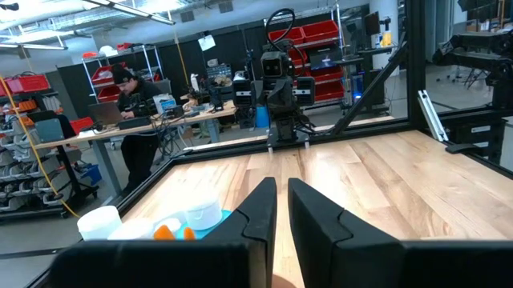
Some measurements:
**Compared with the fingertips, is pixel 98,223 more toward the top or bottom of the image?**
bottom

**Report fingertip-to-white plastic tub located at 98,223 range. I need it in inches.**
6.3

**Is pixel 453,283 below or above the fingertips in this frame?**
below

